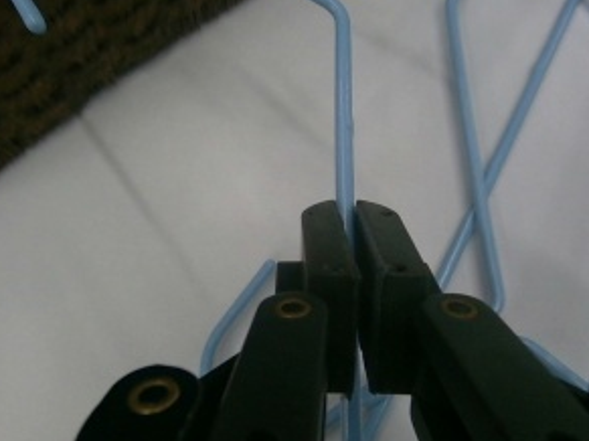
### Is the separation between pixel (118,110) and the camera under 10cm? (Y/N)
N

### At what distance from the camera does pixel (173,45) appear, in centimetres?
About 21.1cm.

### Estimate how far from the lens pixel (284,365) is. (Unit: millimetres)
About 61mm.

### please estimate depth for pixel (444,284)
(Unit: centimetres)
Estimated at 14.6cm.

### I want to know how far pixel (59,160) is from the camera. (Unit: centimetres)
Roughly 20.3cm.

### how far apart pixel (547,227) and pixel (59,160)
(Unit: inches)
Approximately 8.0in.

